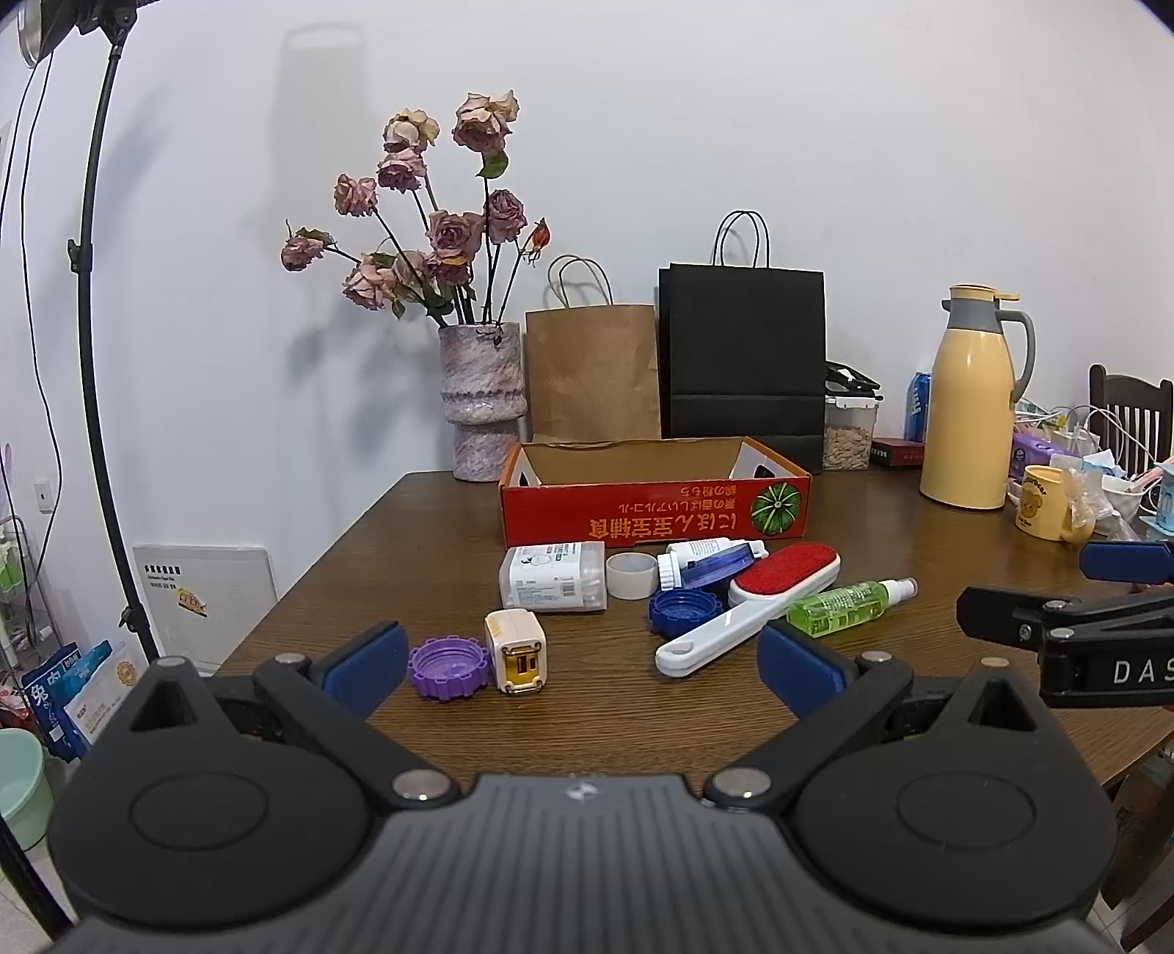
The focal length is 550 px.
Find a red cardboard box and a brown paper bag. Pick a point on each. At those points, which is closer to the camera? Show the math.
Red cardboard box: pixel (687, 488), depth ≈ 54.4 cm
Brown paper bag: pixel (588, 359), depth ≈ 83.0 cm
Comparison: 54.4 < 83.0
Closer: red cardboard box
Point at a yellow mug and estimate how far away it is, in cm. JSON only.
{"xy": [1045, 514], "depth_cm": 49.8}
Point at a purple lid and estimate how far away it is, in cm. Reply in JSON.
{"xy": [450, 667], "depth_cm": 33.3}
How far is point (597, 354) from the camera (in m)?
0.828
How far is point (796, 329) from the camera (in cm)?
77.0
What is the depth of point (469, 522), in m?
0.651
